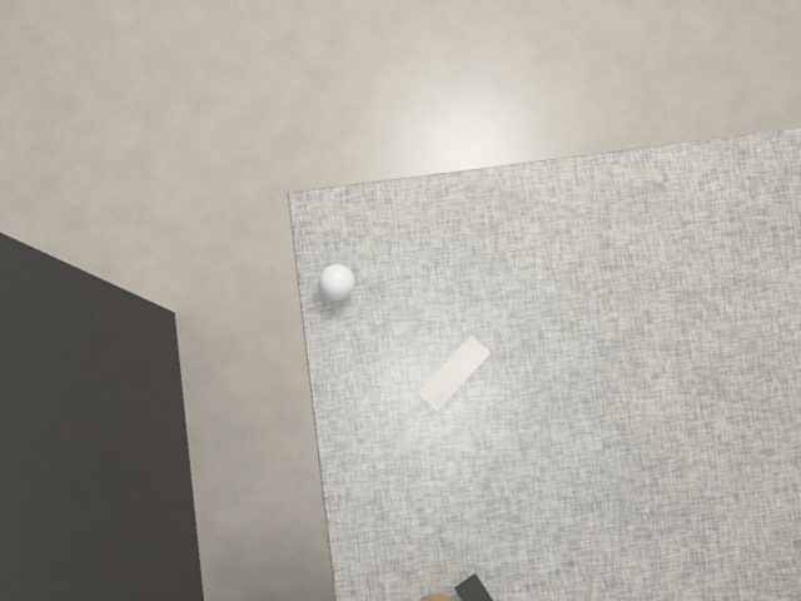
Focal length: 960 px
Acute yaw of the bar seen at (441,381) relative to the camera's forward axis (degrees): 44
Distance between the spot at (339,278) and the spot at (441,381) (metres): 0.159
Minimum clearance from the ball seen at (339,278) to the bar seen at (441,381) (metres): 0.128
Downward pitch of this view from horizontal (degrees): 83
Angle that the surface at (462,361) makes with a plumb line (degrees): 90
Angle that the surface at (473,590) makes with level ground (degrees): 0
